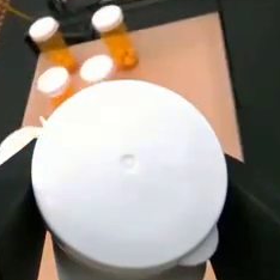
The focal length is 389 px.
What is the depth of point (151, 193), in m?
0.074
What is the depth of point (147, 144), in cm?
7.8
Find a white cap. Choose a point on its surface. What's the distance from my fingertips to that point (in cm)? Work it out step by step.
Where the fingertips would meet: pixel (120, 164), depth ~ 11.0 cm
White cap: pixel (128, 174), depth ~ 7.5 cm
Ahead = object depth - fingertip depth = 7.5 - 11.0 = -3.5 cm
Right of the fingertips ~ -0.2 cm
Down from the fingertips ~ -0.4 cm
Distance = sqrt(ahead**2 + right**2 + down**2) = sqrt((-3.5)**2 + (-0.2)**2 + (-0.4)**2) = 3.5 cm
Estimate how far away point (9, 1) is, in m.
2.591
